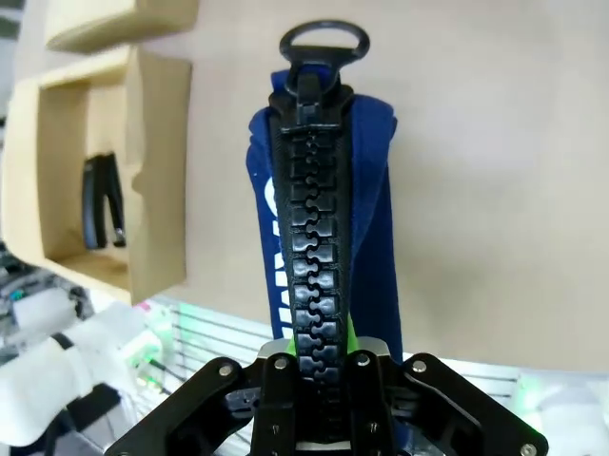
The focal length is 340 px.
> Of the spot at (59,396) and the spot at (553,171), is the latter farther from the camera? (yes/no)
No
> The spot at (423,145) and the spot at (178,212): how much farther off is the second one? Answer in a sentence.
The spot at (178,212) sits 0.081m further back.
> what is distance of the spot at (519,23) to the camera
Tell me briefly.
Depth: 0.210m.
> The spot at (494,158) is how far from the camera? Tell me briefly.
Roughly 0.247m from the viewpoint.
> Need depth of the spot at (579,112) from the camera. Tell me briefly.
Roughly 0.209m from the viewpoint.
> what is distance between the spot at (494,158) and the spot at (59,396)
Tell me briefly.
Around 0.635m, point to point.
